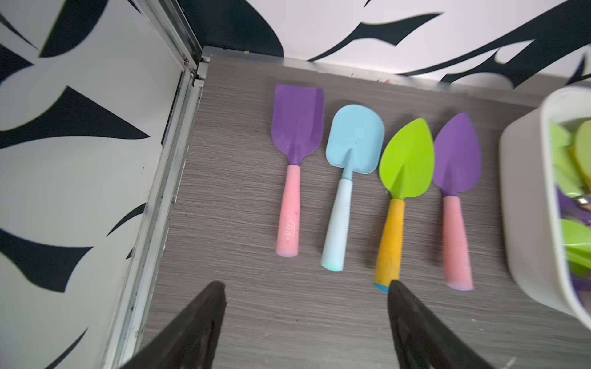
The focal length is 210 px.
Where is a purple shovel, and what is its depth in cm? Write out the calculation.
Location: (298, 106)
Edge pixels: (285, 257), (300, 87)
Size in the image = √((300 − 285)² + (257 − 87)²) = 171 px
Actual size ≈ 20.5 cm
Distance from the camera = focal length × actual size / size in the image = 210 × 20.5 / 171 = 25.2 cm
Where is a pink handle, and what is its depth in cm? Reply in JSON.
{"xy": [456, 256], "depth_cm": 23.7}
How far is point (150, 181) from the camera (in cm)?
32.3
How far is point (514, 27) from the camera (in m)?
0.259
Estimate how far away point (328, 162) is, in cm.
28.3
